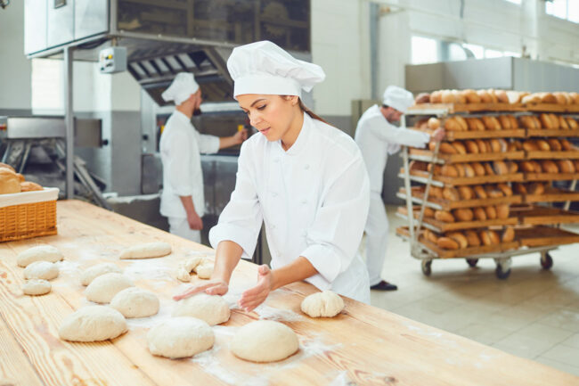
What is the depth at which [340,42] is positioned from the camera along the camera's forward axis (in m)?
7.62

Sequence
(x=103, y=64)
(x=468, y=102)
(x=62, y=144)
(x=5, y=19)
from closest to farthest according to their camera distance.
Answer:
1. (x=103, y=64)
2. (x=62, y=144)
3. (x=468, y=102)
4. (x=5, y=19)

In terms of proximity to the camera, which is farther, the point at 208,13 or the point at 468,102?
the point at 468,102

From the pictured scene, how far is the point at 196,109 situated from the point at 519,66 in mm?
5557

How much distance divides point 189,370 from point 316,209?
0.75 meters

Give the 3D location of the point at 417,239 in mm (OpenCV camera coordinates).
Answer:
(1107, 401, 4367)

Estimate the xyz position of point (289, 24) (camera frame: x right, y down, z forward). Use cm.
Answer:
(0, -110, 330)

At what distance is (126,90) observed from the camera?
6938 millimetres

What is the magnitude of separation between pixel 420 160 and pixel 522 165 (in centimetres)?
86

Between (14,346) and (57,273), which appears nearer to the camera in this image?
(14,346)

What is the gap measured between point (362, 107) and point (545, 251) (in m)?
3.92

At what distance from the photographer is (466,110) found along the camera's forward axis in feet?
13.2

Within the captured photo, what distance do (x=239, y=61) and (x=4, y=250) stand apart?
46.6 inches

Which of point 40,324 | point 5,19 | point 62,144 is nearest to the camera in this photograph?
point 40,324

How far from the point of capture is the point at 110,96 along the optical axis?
681 centimetres

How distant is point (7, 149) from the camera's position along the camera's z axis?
3.31 metres

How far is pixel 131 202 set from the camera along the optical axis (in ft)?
13.1

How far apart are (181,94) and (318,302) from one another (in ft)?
8.20

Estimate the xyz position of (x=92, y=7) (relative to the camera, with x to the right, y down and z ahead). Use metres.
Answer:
(-1.10, -1.04, 2.82)

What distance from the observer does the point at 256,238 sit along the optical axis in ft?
5.53

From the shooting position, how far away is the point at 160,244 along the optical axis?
1810 millimetres

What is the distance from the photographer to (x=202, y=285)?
4.32ft

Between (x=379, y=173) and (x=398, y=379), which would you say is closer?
(x=398, y=379)
